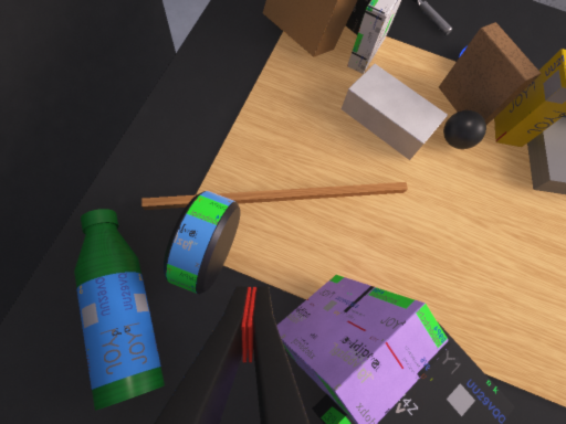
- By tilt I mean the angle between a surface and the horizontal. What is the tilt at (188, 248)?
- 25°
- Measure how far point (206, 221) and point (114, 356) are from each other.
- 12.2 cm
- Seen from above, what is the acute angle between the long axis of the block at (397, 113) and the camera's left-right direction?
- 41°
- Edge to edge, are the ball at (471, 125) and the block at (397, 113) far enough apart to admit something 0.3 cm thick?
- yes
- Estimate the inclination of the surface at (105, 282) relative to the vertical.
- 81°
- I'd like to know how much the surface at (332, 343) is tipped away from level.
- 65°
